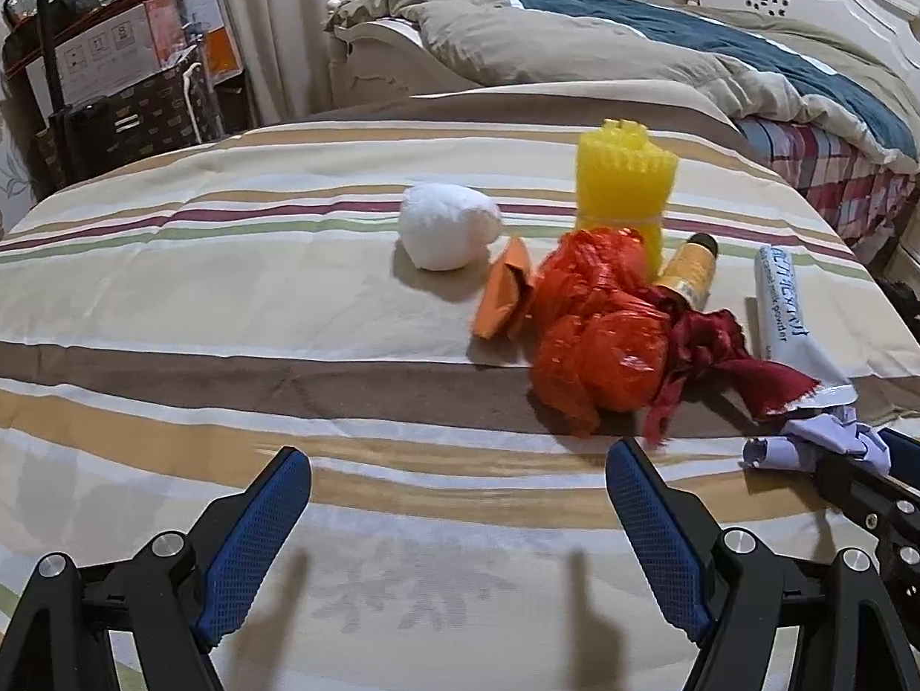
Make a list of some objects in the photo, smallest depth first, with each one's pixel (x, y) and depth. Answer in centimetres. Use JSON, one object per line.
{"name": "dark red cloth", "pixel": [611, 338], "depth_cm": 13.9}
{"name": "red plastic bag", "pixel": [603, 346], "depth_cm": 14.0}
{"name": "white tube", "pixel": [786, 339], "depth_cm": 15.4}
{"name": "orange paper piece", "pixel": [505, 302], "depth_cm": 17.3}
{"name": "orange bottle", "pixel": [689, 275], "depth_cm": 18.4}
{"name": "yellow sponge", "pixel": [623, 178], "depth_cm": 18.5}
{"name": "white ball", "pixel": [442, 227], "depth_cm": 19.8}

